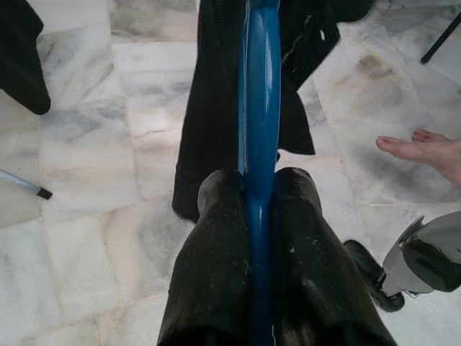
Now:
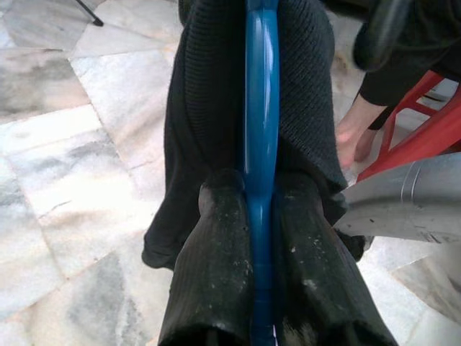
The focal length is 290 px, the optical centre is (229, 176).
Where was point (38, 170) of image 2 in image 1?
[143, 94]
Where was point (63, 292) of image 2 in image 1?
[137, 210]
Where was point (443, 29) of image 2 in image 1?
out of view
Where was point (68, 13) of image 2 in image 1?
out of view
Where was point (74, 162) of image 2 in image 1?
[174, 95]
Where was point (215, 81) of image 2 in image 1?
moved
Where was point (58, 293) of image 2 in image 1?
[133, 209]
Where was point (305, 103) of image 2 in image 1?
moved
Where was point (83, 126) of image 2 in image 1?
[190, 62]
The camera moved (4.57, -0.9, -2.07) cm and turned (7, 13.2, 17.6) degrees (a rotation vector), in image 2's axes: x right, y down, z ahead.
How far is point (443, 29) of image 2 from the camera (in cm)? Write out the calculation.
In image 1: out of view, so can't triangulate
Depth by eye ≈ 48.7 cm
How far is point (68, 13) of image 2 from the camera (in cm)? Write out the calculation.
In image 1: out of view, so can't triangulate
Depth by eye ≈ 104.8 cm
